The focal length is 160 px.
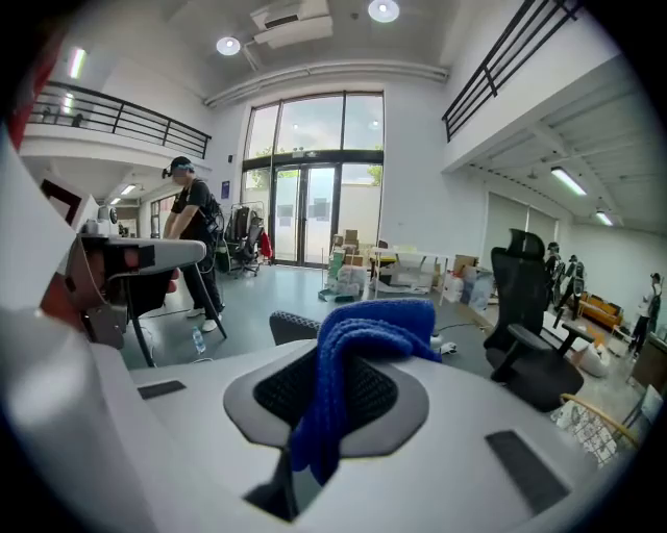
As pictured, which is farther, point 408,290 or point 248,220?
point 248,220

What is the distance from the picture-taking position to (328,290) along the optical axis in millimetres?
2398

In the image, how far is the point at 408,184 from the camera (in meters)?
2.774

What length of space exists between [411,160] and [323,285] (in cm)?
301.5

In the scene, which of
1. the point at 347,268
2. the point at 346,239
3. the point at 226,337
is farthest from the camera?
the point at 346,239

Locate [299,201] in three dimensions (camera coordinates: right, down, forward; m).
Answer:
(-0.777, -1.506, 3.514)

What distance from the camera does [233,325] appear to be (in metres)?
1.439

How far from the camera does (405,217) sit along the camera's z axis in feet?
9.623

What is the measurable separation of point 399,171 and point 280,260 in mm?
3399

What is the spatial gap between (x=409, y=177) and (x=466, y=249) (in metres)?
1.974

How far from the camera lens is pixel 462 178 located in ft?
8.185

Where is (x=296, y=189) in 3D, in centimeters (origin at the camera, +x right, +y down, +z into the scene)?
(-85.6, -178.8, 347.5)

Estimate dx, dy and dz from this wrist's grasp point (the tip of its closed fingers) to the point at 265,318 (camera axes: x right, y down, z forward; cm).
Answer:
(-75.3, 54.1, 154.6)

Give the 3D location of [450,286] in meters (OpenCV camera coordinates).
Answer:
(2.137, 0.388, 2.461)

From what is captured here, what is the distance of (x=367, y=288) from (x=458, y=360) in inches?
72.25

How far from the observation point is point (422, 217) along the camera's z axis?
9.407 feet

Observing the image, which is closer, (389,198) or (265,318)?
(265,318)

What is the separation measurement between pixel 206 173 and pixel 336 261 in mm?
4494

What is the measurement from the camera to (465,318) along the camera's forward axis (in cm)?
176.3

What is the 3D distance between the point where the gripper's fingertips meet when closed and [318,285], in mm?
2675

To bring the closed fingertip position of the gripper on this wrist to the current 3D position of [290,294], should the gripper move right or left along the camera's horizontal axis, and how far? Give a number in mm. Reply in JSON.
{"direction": "left", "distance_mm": 642}

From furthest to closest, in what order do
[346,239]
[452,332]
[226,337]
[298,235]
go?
[298,235] > [346,239] > [452,332] > [226,337]

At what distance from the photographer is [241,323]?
4.897ft

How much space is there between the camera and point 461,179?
8.222 feet

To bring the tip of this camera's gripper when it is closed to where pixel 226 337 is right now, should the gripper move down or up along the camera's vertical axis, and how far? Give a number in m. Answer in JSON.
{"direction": "down", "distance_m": 0.620}

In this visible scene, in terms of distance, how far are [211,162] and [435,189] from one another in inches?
224.63

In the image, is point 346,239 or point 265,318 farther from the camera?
point 346,239
